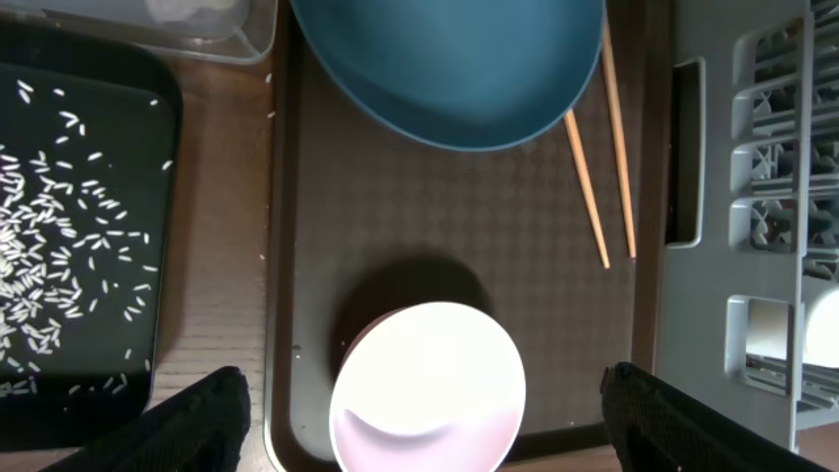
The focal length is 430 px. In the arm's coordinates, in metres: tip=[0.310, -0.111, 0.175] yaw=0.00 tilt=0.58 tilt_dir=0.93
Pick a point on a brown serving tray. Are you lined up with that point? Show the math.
Brown serving tray: pixel (412, 223)
Where the gripper would land: (314, 289)
Error right in the image ≈ 0.063 m
Error up in the image ≈ 0.042 m
Image right, in the arm's axes = (cos(yaw), sin(yaw)) = (cos(0.00), sin(0.00)) = (1.000, 0.000)
Image up, in the arm's axes = (-sin(yaw), cos(yaw)) = (0.000, 1.000)
Move = error right × image right + error up × image up = 0.063 × (1.000, 0.000) + 0.042 × (0.000, 1.000) = (0.063, 0.042) m
Goal = tip + move = (0.310, -0.111) + (0.063, 0.042) = (0.373, -0.069) m
Length of the move = √(0.063² + 0.042²) = 0.076 m
Lined up (within 0.02 m)? 0.076 ≥ 0.02, so no
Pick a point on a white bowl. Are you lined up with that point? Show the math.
White bowl: pixel (426, 408)
Where the gripper would land: (314, 289)
Error right in the image ≈ 0.072 m
Error up in the image ≈ -0.080 m
Image right, in the arm's axes = (cos(yaw), sin(yaw)) = (cos(0.00), sin(0.00)) = (1.000, 0.000)
Image up, in the arm's axes = (-sin(yaw), cos(yaw)) = (0.000, 1.000)
Move = error right × image right + error up × image up = 0.072 × (1.000, 0.000) + (-0.080) × (0.000, 1.000) = (0.072, -0.080) m
Goal = tip + move = (0.310, -0.111) + (0.072, -0.080) = (0.382, -0.191) m
Length of the move = √(0.072² + (-0.080)²) = 0.108 m
Lined up (within 0.02 m)? 0.108 ≥ 0.02, so no
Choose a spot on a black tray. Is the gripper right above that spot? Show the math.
Black tray: pixel (109, 76)
Where the gripper would land: (314, 289)
Error right in the image ≈ -0.107 m
Error up in the image ≈ 0.115 m
Image right, in the arm's axes = (cos(yaw), sin(yaw)) = (cos(0.00), sin(0.00)) = (1.000, 0.000)
Image up, in the arm's axes = (-sin(yaw), cos(yaw)) = (0.000, 1.000)
Move = error right × image right + error up × image up = -0.107 × (1.000, 0.000) + 0.115 × (0.000, 1.000) = (-0.107, 0.115) m
Goal = tip + move = (0.310, -0.111) + (-0.107, 0.115) = (0.203, 0.004) m
Length of the move = √((-0.107)² + 0.115²) = 0.157 m
Lined up (within 0.02 m)? 0.157 ≥ 0.02, so no
